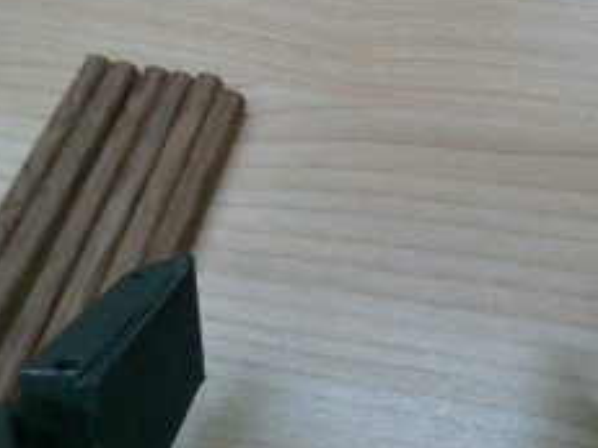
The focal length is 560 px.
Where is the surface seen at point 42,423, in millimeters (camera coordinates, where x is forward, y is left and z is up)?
(64, 28, -22)

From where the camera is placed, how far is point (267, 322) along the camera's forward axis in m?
0.120

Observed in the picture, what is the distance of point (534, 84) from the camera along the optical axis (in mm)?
149

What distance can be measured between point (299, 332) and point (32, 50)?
118 millimetres

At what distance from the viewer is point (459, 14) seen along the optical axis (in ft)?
0.545

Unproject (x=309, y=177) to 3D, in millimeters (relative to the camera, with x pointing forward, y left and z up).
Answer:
(139, -3, 11)

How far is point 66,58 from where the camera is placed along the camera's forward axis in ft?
0.556

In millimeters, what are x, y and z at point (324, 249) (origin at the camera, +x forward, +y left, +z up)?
(128, -6, -6)

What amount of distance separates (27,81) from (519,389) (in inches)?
5.92

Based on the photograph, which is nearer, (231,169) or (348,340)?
(348,340)

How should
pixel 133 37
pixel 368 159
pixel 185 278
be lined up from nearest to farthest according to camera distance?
pixel 185 278
pixel 368 159
pixel 133 37

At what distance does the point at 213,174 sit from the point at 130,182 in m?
0.019

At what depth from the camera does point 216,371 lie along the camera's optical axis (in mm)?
115

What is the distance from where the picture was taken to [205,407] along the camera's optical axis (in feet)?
0.366

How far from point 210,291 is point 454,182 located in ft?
0.205

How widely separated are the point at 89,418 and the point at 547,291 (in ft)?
0.308

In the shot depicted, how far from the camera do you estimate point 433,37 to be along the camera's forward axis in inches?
6.36

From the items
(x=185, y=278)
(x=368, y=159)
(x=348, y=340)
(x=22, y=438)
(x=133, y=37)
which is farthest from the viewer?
(x=133, y=37)

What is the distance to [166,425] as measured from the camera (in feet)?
0.266

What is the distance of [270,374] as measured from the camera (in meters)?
0.114

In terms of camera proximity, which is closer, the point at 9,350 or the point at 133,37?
the point at 9,350

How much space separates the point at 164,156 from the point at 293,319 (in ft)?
0.166

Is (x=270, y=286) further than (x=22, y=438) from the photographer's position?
Yes
